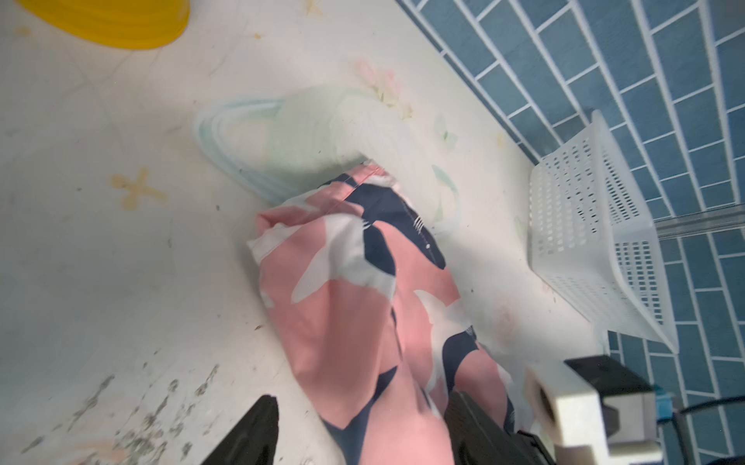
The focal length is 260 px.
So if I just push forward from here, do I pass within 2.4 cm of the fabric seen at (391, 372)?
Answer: no
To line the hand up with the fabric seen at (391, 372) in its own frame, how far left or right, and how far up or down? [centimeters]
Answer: right 1 cm, then down 4 cm
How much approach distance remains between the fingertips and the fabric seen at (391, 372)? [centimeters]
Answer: around 4 cm
